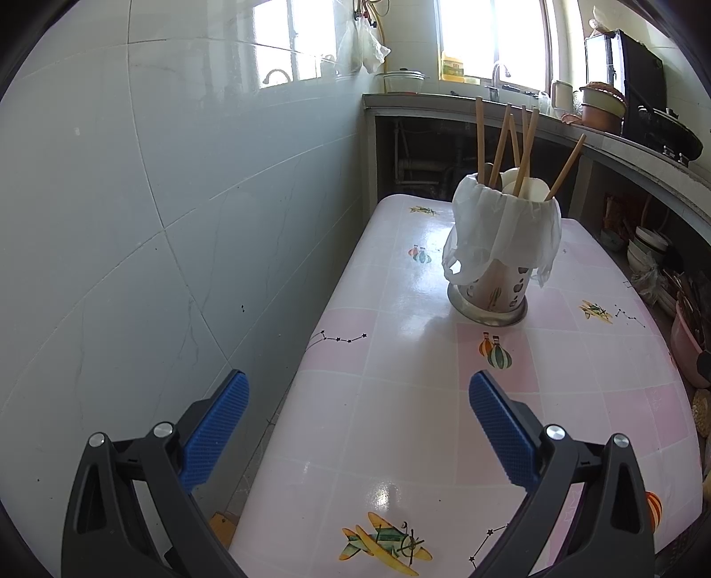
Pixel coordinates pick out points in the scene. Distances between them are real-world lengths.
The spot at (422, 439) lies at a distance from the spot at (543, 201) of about 26.8 centimeters.
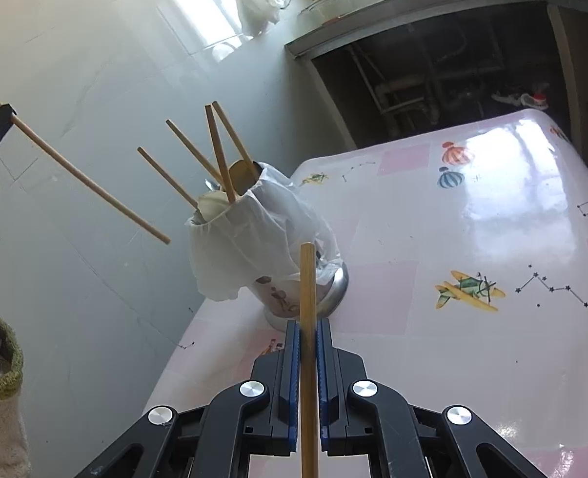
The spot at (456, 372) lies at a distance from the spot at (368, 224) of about 24.8 centimeters.
